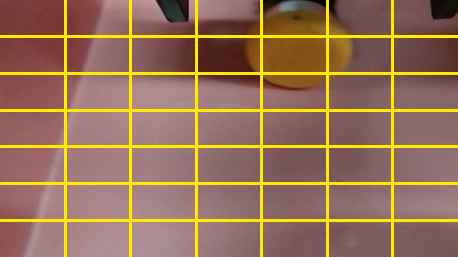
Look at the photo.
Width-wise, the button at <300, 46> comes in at 4 cm.
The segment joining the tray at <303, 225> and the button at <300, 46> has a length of 7 cm.
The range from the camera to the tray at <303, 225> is 15 cm.
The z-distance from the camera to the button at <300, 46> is 15 cm.
